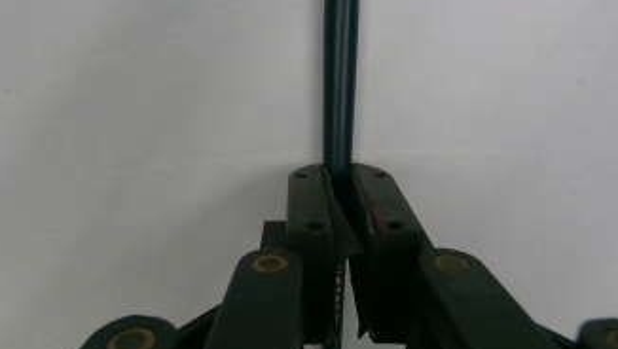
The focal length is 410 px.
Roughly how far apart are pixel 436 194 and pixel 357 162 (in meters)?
0.026

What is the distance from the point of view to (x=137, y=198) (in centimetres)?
10.2

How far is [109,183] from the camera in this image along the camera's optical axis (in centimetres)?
10.1

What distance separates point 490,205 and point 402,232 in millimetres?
49

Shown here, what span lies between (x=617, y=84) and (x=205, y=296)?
0.399 feet

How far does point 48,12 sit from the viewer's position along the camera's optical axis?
94mm

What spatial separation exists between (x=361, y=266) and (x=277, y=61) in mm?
53

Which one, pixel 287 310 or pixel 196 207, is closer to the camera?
pixel 287 310

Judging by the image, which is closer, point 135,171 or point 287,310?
point 287,310

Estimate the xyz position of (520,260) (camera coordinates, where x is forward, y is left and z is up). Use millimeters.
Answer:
(115, -59, -24)

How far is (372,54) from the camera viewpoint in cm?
10.3

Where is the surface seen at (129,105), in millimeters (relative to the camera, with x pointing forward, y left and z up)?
(99, 44, 17)

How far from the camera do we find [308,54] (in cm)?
10.1

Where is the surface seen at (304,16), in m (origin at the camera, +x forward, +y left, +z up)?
(0.100, 0.001, 0.038)

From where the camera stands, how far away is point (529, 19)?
105 mm

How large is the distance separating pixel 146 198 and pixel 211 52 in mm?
40

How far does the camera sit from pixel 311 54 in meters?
0.101

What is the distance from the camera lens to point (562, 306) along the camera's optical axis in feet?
0.389

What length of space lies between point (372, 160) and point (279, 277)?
0.046 metres

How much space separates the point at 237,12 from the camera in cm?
9.8
